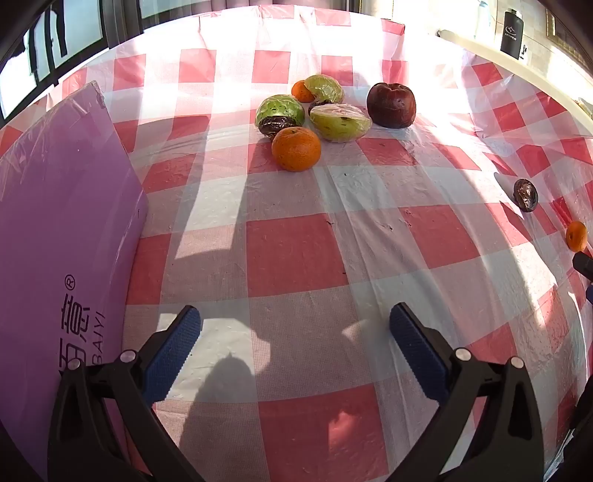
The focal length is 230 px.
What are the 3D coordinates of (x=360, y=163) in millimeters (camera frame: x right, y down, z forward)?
(59, -74, 196)

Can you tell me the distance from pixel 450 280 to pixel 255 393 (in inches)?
5.24

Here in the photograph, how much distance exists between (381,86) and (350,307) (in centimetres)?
26.2

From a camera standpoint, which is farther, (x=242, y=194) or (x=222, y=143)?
(x=222, y=143)

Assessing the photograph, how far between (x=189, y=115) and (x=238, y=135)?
112mm

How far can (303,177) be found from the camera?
183 millimetres

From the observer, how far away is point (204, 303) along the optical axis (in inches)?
4.67

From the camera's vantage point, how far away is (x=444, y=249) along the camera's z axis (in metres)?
0.138

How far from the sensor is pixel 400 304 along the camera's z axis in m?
0.101

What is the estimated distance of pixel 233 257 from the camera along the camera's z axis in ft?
0.448

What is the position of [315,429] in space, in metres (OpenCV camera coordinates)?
(0.009, 0.085, 0.080)

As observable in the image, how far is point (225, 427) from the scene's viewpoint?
3.11 inches

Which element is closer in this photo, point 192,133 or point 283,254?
point 283,254

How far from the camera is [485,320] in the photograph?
0.104 meters

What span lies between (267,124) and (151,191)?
0.128m

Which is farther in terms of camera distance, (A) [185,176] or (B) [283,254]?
(A) [185,176]

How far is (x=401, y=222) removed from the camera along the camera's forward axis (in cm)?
15.3

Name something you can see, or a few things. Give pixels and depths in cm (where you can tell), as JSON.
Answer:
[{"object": "checked tablecloth", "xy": [297, 256], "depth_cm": 13.7}, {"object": "purple box", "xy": [63, 223]}]
